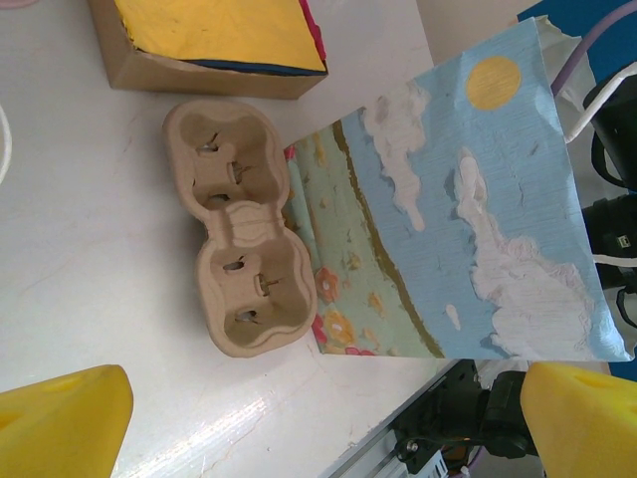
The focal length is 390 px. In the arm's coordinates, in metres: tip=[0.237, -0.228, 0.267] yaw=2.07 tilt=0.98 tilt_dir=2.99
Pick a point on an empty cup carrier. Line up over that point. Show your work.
Empty cup carrier: pixel (244, 254)
Spot straight below the gripper: (88, 361)
Gap right in the picture ≈ 0.103 m
Gap up in the picture ≈ 0.087 m
Picture right, in the arm's axes = (cos(yaw), sin(yaw)) = (cos(2.07), sin(2.07)) = (-0.479, 0.878)
Picture up, in the arm's axes = (-sin(yaw), cos(yaw)) = (-0.878, -0.479)
Move = gap right · picture right + gap up · picture up = 0.103 · (-0.479, 0.878) + 0.087 · (-0.878, -0.479) = (-0.126, 0.049) m
Goal = tip + move = (0.237, -0.228) + (-0.126, 0.049) = (0.111, -0.179) m
Distance to move = √((-0.126)² + 0.049²) = 0.135 m
Already lined up (within 0.02 m)? 0.135 ≥ 0.02, so no
